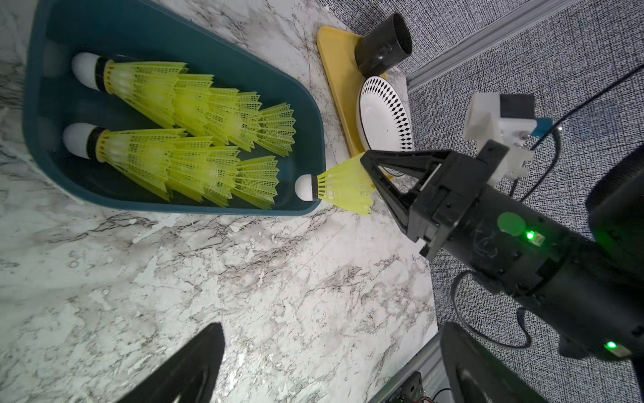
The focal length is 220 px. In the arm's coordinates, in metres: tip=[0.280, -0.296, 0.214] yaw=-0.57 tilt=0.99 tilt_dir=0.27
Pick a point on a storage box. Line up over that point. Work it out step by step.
Storage box: at (157, 32)
Spot straight below the gripper: (191, 287)
Gap right in the image ~ -0.063 m
Gap up in the image ~ 0.216 m
Image right, in the arm's axes = (cos(yaw), sin(yaw)) = (cos(-0.57), sin(-0.57)) = (0.842, -0.540)
Image up, in the arm's axes = (-sin(yaw), cos(yaw)) = (0.540, 0.842)
Move = gap right * image right + gap up * image up = -0.063 * (0.842, -0.540) + 0.216 * (0.540, 0.842) = (0.064, 0.216) m
New position = tip + move = (0.280, -0.296) + (0.064, 0.216) = (0.344, -0.080) m
Length of the move = sqrt(0.064**2 + 0.216**2) = 0.225 m
Already lined up (within 0.02 m)? 0.225 >= 0.02, so no
